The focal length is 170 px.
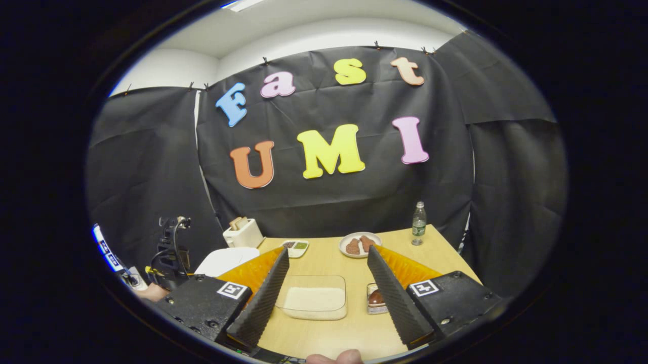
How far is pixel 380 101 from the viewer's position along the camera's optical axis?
80.4 cm

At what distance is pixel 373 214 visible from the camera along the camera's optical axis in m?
0.890

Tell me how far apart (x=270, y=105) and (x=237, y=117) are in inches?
9.58

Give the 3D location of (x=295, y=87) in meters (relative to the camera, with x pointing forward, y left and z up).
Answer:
(0.827, 0.183, 0.705)

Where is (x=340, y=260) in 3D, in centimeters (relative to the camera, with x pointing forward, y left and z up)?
(62.7, -6.8, -36.4)

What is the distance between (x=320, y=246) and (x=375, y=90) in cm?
107.2

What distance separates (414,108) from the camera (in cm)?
76.6

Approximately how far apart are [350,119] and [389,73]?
0.513 meters

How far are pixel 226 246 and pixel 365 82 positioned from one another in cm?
158.0

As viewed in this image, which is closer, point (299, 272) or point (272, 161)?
point (299, 272)

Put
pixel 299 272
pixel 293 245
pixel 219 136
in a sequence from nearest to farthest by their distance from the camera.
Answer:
pixel 299 272 < pixel 293 245 < pixel 219 136

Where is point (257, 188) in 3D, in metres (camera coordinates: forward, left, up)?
(0.960, 0.427, -0.020)

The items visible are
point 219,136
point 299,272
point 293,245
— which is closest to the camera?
point 299,272

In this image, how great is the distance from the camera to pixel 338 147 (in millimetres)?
883

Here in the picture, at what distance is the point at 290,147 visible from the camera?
910 mm

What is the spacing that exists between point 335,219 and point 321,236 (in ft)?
0.516

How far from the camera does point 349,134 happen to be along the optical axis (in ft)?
2.838

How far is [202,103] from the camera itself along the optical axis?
81.1 cm

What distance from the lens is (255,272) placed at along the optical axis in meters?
0.092

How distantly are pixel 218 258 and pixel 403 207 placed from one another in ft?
3.174

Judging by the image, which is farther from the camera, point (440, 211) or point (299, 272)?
point (440, 211)

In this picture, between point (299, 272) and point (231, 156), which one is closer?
point (299, 272)

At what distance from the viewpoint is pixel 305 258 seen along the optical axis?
2.235 ft
